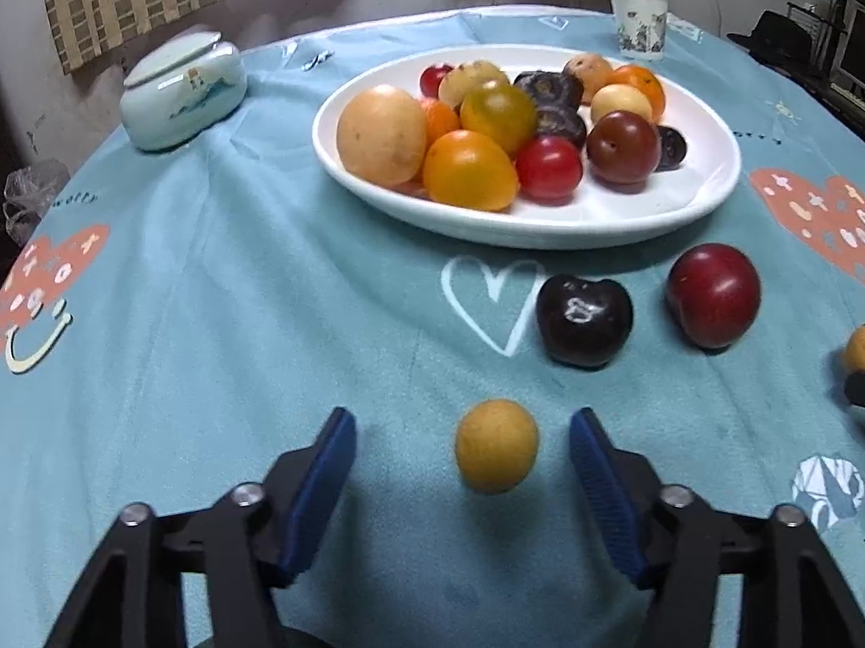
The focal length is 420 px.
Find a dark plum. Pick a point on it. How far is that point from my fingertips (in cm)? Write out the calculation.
Where the fingertips would meet: at (460, 414), depth ≈ 13.1 cm
Dark plum: at (583, 321), depth ≈ 13.5 cm
Ahead = object depth − fingertip depth = 13.5 − 13.1 = 0.4 cm
Right of the fingertips ≈ 4.1 cm
Down from the fingertips ≈ -3.0 cm
Distance = √(ahead² + right² + down²) = √(0.4² + 4.1² + (-3.0)²) = 5.1 cm
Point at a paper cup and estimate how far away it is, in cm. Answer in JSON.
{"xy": [640, 23], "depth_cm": 34.6}
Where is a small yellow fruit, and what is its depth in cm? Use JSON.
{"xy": [496, 445], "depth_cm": 11.1}
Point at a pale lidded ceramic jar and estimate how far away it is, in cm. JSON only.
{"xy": [184, 87], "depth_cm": 26.2}
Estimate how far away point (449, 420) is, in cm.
13.4
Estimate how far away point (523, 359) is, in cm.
15.0
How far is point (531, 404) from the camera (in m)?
0.137
